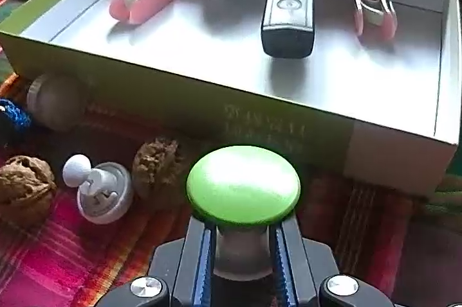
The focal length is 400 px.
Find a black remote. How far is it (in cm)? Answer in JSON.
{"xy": [289, 26], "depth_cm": 19.2}
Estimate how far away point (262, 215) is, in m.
0.103
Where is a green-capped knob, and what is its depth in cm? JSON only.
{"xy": [242, 185], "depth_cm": 11.1}
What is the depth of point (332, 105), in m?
0.182
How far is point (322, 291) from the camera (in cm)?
7.7
